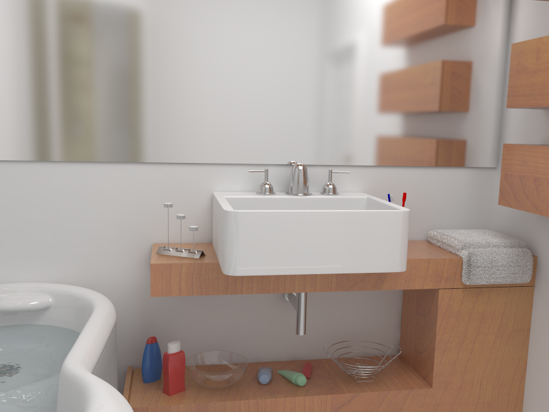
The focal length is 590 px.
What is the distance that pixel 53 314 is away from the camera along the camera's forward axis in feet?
7.35

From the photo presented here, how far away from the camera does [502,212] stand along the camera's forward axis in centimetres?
261

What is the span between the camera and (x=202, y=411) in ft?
7.19

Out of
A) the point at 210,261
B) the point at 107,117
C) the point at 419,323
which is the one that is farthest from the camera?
the point at 419,323

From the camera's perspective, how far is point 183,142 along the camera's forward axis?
2.39 meters

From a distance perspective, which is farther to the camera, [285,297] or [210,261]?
[285,297]

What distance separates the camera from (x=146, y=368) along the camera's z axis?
234 cm

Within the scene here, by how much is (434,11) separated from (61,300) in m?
1.92

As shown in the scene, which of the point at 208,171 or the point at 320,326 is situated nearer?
the point at 208,171

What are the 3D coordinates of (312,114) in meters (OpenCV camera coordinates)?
(0.16, -0.38, 2.47)

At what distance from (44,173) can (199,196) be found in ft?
1.99

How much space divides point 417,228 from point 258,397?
102cm

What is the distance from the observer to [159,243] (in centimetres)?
244

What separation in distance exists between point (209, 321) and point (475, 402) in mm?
1158

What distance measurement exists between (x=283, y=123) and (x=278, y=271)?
74 centimetres

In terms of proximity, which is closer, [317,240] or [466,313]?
[317,240]

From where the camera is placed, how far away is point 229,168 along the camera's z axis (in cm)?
244

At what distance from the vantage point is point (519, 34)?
8.16 feet

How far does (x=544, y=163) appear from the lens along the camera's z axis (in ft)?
6.74

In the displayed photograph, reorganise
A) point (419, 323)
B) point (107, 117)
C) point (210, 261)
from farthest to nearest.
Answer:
point (419, 323), point (107, 117), point (210, 261)

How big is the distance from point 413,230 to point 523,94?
0.75 meters

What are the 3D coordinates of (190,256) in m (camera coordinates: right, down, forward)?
(-0.31, 0.19, 2.19)

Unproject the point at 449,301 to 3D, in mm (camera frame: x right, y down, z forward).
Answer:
(694, 380, 2311)
